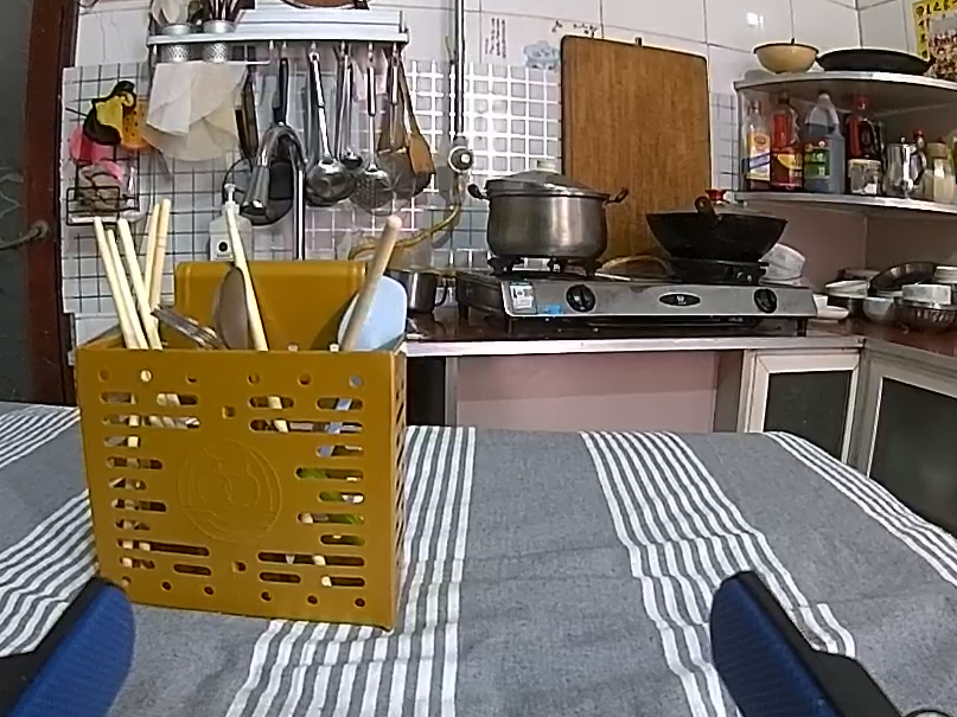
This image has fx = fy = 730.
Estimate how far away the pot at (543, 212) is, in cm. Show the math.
True span ≈ 16.7 cm
Edge pixels: (544, 258), (548, 171)
Span in pixels = √((548 − 544)² + (258 − 171)²) = 87 px
Depth = focal length × true span / span in pixels = 730 × 16.7 / 87 = 140.1 cm
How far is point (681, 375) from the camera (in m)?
1.296
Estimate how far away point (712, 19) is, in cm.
171.6
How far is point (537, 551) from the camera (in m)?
0.388
